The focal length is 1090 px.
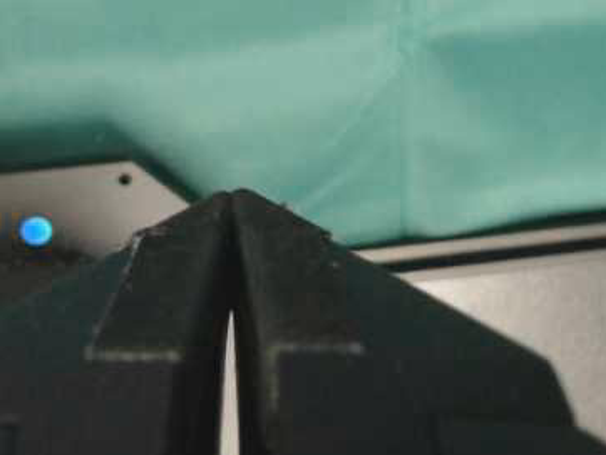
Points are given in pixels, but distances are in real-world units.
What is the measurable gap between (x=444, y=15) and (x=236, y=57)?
0.077m

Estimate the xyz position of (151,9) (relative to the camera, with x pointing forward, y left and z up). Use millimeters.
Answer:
(361, 51, 73)

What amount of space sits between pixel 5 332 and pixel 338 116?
0.309 metres

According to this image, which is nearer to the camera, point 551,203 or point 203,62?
point 203,62

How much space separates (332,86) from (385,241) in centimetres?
7.3

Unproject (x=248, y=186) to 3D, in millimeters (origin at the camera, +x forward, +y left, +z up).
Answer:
(403, 20, 15)

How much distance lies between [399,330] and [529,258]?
0.364 m

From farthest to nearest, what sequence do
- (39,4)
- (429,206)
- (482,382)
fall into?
(429,206)
(39,4)
(482,382)

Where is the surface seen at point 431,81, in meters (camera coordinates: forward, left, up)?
(0.402, -0.047, 0.054)

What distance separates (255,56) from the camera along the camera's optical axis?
379mm

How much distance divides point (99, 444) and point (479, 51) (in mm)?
340

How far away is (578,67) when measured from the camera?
41.7 cm

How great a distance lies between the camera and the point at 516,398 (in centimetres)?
9.1

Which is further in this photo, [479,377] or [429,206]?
[429,206]

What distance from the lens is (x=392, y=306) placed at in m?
0.106

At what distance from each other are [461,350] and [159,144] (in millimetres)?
297

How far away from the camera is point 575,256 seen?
461 millimetres

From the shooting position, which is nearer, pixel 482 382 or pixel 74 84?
pixel 482 382

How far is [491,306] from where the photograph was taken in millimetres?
465

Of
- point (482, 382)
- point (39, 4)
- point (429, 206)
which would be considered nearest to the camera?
point (482, 382)

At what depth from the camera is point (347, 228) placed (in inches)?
16.70

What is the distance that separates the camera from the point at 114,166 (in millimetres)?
370

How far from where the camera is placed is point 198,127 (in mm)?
386
